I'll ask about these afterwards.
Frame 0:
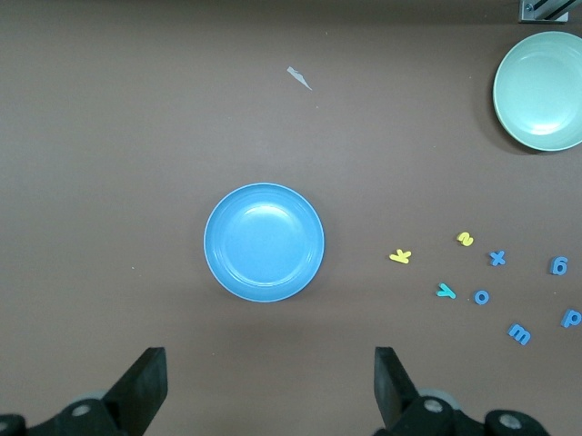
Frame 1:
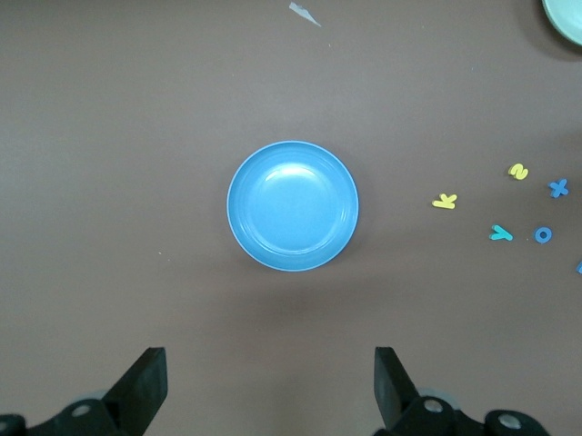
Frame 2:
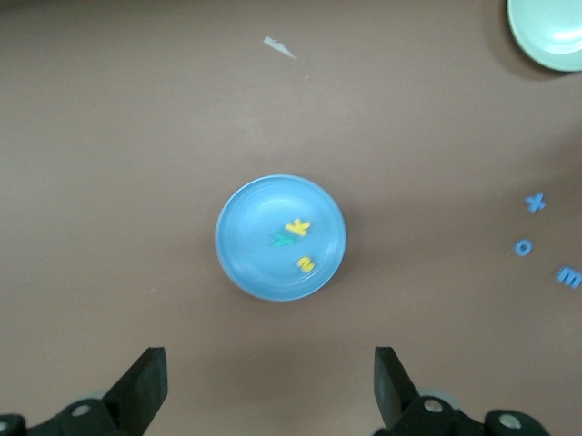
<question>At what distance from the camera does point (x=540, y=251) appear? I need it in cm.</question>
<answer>57.0 cm</answer>
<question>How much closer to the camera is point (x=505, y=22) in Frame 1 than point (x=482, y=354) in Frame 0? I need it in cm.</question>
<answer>11.4 cm</answer>
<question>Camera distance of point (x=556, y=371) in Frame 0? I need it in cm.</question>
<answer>62.5 cm</answer>
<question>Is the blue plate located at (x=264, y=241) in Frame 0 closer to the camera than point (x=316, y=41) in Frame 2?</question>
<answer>no</answer>
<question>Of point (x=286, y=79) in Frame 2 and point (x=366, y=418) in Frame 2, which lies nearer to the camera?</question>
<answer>point (x=286, y=79) in Frame 2</answer>
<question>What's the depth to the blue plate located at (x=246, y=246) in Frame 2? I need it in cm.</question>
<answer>55.6 cm</answer>
